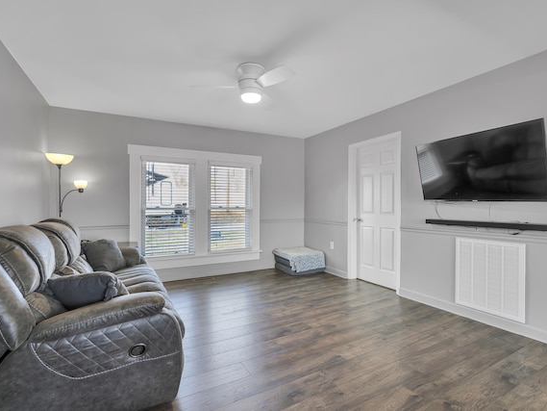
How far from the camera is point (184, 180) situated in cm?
454

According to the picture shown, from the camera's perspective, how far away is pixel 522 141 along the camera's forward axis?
2482mm

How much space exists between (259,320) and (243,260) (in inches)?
82.3

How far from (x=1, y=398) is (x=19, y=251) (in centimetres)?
72

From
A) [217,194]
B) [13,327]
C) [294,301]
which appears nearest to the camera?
[13,327]

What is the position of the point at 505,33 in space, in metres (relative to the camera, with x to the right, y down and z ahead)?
(1.77, -1.31, 2.21)

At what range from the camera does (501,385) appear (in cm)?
193

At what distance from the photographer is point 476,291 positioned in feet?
9.69

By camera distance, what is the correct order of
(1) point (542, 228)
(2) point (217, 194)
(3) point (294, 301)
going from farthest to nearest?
(2) point (217, 194), (3) point (294, 301), (1) point (542, 228)

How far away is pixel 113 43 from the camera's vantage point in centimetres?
231

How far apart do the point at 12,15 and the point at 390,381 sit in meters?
3.61

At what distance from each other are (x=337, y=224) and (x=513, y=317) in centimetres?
255

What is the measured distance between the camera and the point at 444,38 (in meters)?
2.26

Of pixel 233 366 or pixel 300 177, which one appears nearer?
pixel 233 366

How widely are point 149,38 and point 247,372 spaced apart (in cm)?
261

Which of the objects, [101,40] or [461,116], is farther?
[461,116]

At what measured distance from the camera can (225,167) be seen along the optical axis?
15.9ft

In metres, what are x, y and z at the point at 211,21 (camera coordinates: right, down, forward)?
(-0.44, -1.30, 2.04)

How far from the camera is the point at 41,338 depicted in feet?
4.53

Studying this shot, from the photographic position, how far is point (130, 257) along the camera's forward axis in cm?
332

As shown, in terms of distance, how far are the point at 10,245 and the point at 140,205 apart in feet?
8.89

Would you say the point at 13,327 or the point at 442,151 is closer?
the point at 13,327

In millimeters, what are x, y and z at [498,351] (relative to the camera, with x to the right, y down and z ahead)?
(1838, 1195, 2365)
